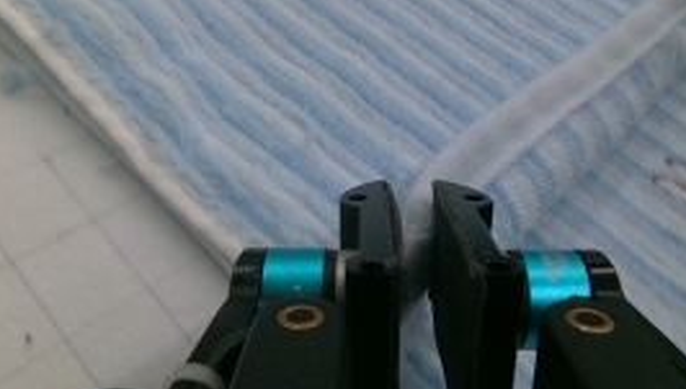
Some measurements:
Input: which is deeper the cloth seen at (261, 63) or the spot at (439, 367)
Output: The cloth seen at (261, 63)
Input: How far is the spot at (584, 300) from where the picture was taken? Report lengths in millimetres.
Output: ~75 mm
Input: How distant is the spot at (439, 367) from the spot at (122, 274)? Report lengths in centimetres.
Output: ~7.5 cm
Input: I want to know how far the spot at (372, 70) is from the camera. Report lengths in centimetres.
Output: ~19.1 cm
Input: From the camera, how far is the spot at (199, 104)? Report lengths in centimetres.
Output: ~16.4 cm
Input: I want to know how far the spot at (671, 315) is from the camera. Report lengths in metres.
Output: ~0.150 m
